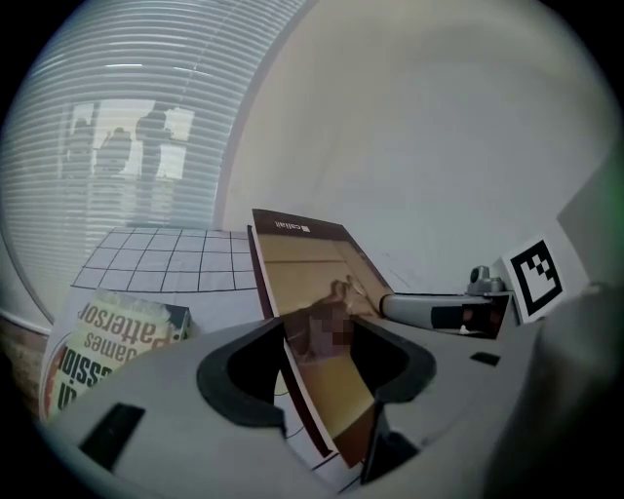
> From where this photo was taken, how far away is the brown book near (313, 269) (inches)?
around 4.8 inches
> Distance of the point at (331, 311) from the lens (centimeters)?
around 10.6 centimeters
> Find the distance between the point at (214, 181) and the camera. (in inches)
around 13.2 inches
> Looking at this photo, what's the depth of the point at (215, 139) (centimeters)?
around 27.7 centimeters
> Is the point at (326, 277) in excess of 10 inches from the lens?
no
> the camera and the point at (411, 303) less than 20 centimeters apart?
yes
